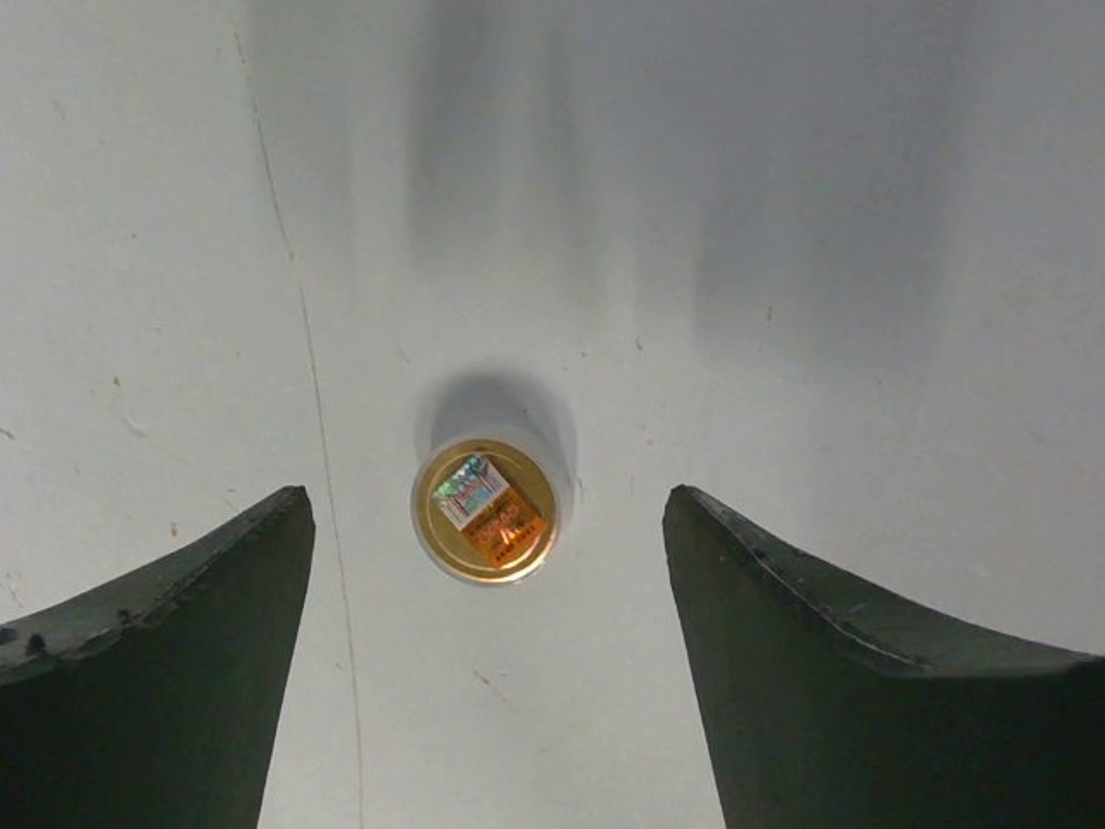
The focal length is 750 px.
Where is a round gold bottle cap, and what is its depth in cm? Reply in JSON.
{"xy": [487, 518], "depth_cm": 18.3}
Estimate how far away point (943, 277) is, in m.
0.160
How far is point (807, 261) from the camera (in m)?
0.168
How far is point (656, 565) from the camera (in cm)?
18.7
